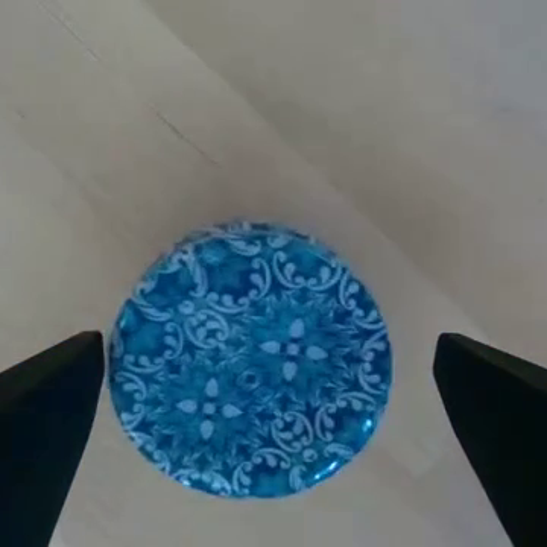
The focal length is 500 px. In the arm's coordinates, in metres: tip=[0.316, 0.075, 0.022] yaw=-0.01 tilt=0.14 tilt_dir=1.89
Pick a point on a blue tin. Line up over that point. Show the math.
Blue tin: at (254, 356)
Where the gripper would land: (276, 354)
Offset right in the image ~ -0.005 m
Offset up in the image ~ 0.002 m
Image right, in the arm's axes = (cos(yaw), sin(yaw)) = (cos(-0.01), sin(-0.01)) = (1.000, -0.010)
Image up, in the arm's axes = (-sin(yaw), cos(yaw)) = (0.010, 1.000)
Move = offset right * image right + offset up * image up = -0.005 * (1.000, -0.010) + 0.002 * (0.010, 1.000) = (-0.005, 0.002) m
Target = tip + move = (0.316, 0.075) + (-0.005, 0.002) = (0.311, 0.077) m
Distance to move = sqrt((-0.005)**2 + 0.002**2) = 0.005 m
Lined up already (within 0.02 m)? 0.005 < 0.02, so yes
